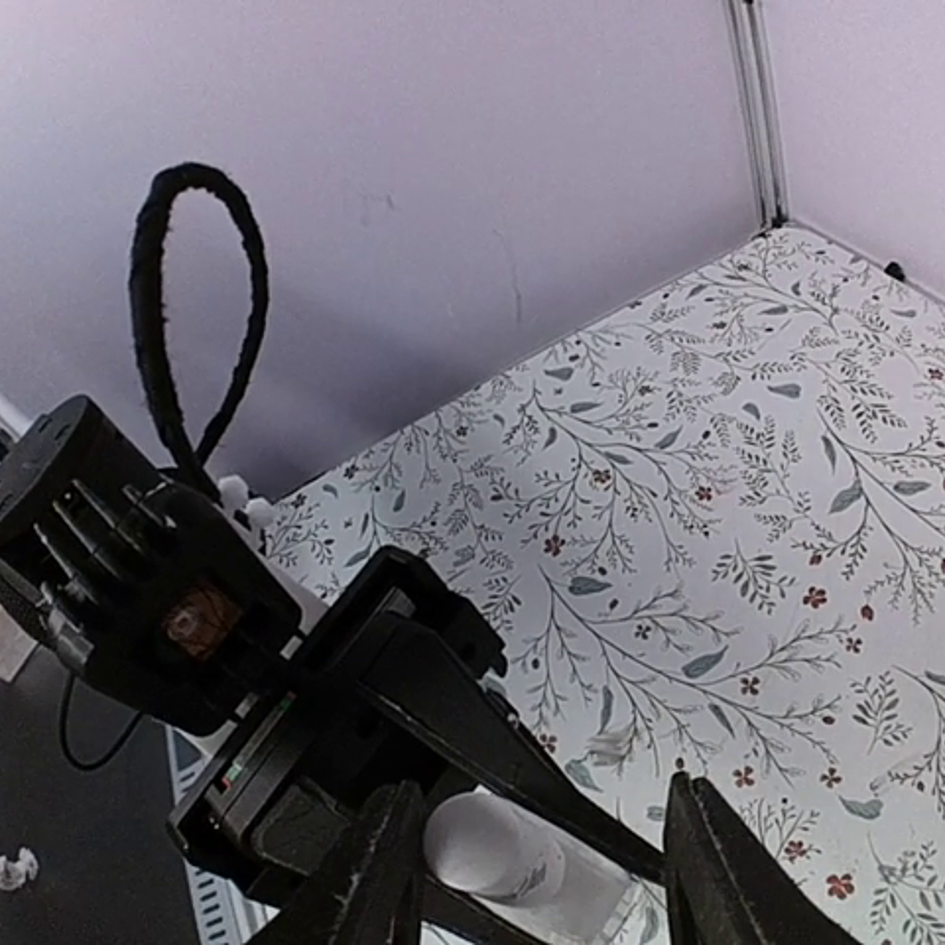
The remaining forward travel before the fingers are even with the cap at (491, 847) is 0.6 cm.
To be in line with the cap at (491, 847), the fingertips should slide 0.9 cm to the left.
